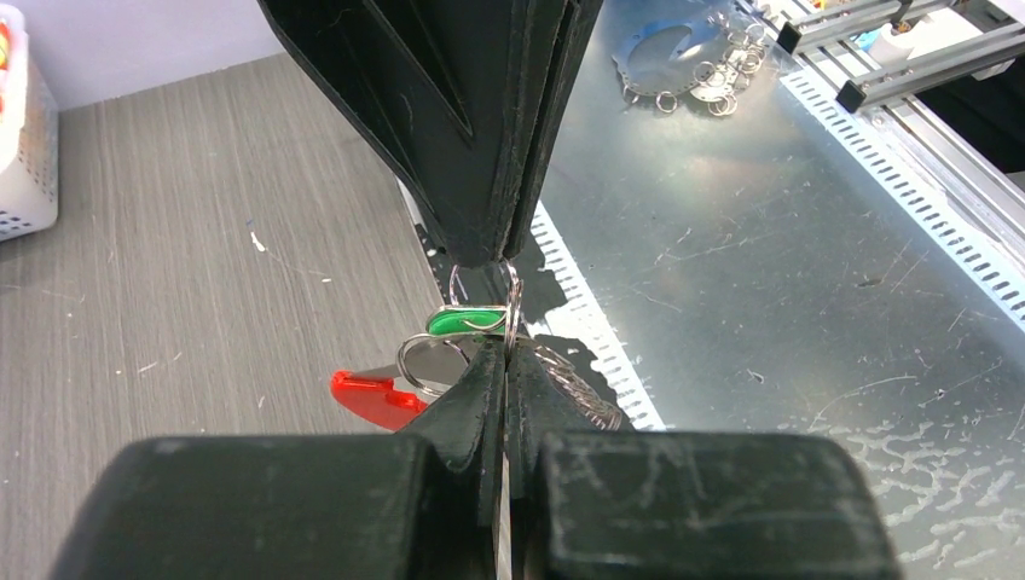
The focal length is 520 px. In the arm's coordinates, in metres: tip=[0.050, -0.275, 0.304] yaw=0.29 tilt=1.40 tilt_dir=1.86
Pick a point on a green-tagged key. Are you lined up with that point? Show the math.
Green-tagged key: pixel (450, 320)
Where the gripper would land, going straight down: (525, 504)
Gap right in the image ≈ -0.015 m
Gap up in the image ≈ 0.009 m
Image right, in the arm's axes = (cos(yaw), sin(yaw)) = (cos(0.29), sin(0.29)) = (0.958, 0.286)
Image up, in the arm's axes = (-sin(yaw), cos(yaw)) = (-0.286, 0.958)
Move = gap right × image right + gap up × image up = -0.015 × (0.958, 0.286) + 0.009 × (-0.286, 0.958) = (-0.017, 0.004) m
Target = tip + move = (0.050, -0.275) + (-0.017, 0.004) = (0.033, -0.271) m
Distance to move = √((-0.017)² + 0.004²) = 0.017 m
Lined up (within 0.02 m)? 0.017 < 0.02, so yes
